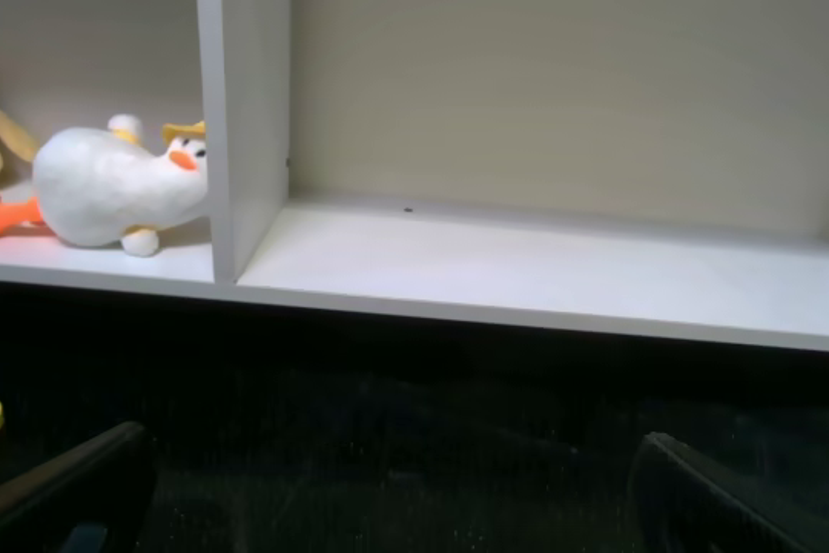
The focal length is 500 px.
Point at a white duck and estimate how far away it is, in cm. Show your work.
Pixel: (112, 183)
Endpoints: (74, 243), (85, 128)
Size in the image = √((85 − 74)² + (243 − 128)²) = 116 px
Real size ≈ 7.2 cm
Depth = focal length × real size ÷ size in the image = 500 × 7.2 ÷ 116 = 31.0 cm
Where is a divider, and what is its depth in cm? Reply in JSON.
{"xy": [244, 139], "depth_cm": 29.5}
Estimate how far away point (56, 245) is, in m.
0.325
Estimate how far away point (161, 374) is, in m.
0.368
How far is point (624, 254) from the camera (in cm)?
41.2
